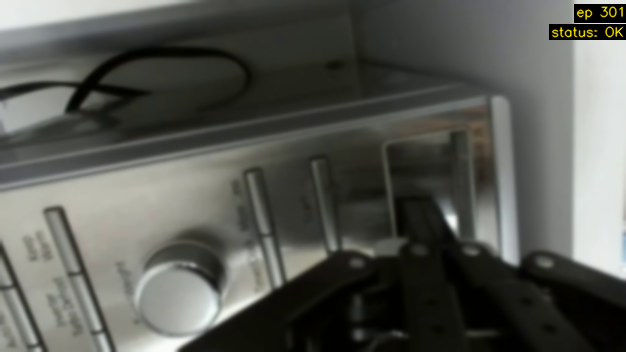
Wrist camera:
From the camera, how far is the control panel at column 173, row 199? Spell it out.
thirteen centimetres
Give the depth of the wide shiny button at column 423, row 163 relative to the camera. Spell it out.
fifteen centimetres
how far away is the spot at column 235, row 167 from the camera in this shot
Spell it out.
thirteen centimetres
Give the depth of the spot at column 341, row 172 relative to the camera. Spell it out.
fourteen centimetres
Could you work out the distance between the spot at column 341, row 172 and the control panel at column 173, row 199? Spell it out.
five centimetres
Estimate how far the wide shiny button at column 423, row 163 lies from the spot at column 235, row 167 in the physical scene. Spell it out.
six centimetres
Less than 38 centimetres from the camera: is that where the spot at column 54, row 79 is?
no
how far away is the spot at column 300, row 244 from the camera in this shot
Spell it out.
fifteen centimetres
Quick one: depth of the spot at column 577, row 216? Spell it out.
fourteen centimetres
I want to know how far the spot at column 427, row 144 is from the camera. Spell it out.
fourteen centimetres
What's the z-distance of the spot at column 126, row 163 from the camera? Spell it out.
thirteen centimetres
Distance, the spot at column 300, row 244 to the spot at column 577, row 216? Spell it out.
nine centimetres
